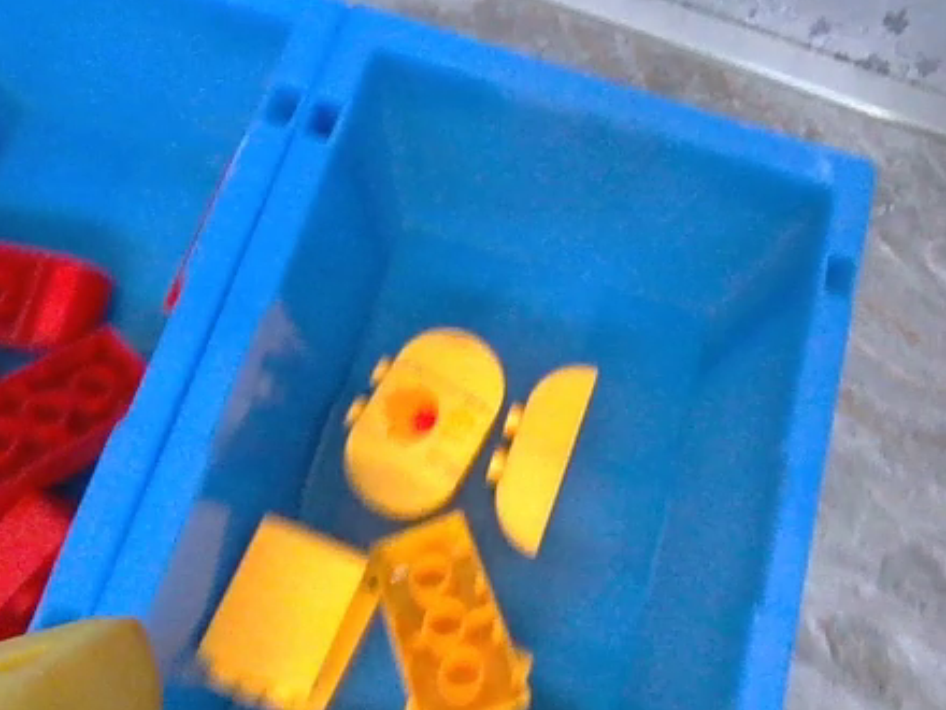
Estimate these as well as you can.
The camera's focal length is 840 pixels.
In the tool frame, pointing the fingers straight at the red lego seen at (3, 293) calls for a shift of 18.9 cm to the left and 3.4 cm down.
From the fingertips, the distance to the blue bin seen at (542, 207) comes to 20.2 cm.
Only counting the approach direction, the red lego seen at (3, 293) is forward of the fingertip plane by 19.1 cm.
